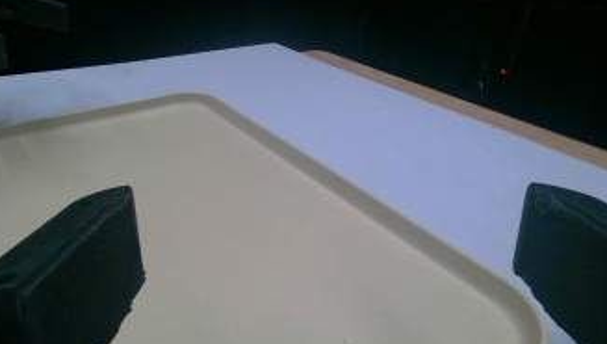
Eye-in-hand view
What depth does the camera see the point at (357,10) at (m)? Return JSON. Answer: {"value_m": 1.471}
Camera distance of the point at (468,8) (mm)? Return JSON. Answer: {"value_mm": 1516}
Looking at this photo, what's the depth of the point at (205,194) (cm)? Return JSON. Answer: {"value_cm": 28.7}
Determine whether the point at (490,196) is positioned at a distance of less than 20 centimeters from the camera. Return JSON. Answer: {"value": false}
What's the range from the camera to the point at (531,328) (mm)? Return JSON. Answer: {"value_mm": 197}
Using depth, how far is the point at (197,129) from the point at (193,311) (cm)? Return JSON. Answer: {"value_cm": 21.5}
